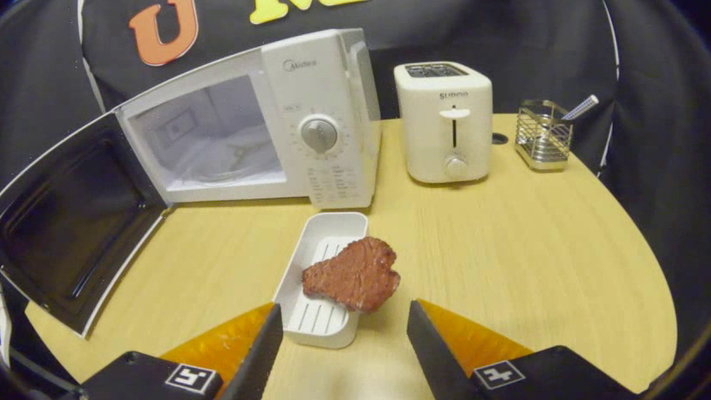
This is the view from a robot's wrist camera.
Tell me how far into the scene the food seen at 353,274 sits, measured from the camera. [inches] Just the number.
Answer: 8.9
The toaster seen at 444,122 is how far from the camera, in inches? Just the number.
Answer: 13.3
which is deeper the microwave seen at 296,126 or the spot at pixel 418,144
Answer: spot at pixel 418,144
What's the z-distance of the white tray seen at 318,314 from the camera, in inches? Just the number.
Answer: 9.8
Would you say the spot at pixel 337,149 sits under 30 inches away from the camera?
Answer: Yes
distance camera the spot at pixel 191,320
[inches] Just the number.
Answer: 10.2
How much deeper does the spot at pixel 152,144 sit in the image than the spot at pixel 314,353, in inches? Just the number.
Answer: 6.5
